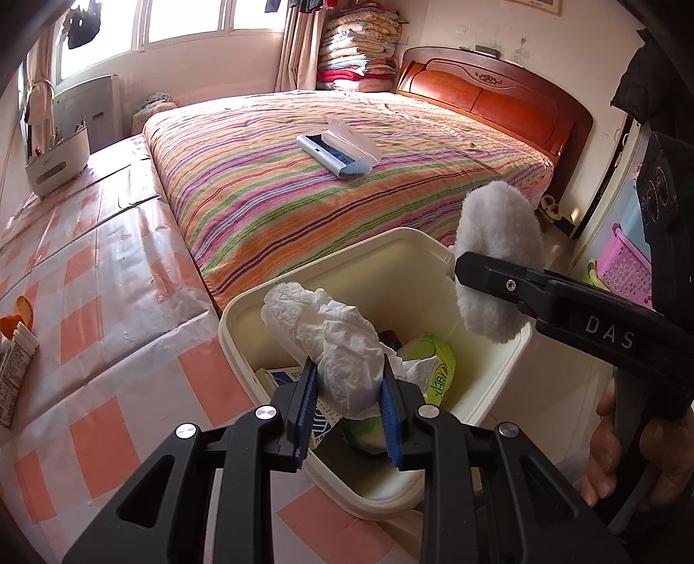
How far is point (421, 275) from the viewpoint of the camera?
27.8 centimetres

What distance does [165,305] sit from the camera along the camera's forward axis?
0.562 feet

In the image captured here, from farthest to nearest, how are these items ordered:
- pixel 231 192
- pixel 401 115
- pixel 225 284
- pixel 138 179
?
pixel 401 115 → pixel 138 179 → pixel 231 192 → pixel 225 284

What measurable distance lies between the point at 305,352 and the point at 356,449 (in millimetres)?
182

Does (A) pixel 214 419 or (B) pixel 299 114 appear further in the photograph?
(B) pixel 299 114

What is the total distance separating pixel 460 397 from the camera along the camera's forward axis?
0.750 feet

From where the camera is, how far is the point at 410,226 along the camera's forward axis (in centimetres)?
39.1

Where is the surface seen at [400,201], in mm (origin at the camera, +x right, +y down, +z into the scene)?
(74, -129, 350)

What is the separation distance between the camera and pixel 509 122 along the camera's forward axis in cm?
133.0

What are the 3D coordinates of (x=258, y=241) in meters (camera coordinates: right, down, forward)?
(-0.087, -0.052, 0.247)

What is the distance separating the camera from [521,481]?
0.044 meters

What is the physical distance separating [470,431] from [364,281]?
0.633ft

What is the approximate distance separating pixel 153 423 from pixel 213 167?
36.6cm

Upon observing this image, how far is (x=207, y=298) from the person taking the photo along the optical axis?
0.194 metres

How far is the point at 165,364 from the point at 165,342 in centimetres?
1.7

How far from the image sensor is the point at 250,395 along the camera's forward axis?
13.8 cm

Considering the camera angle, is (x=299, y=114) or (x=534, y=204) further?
(x=534, y=204)

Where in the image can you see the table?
(109,347)
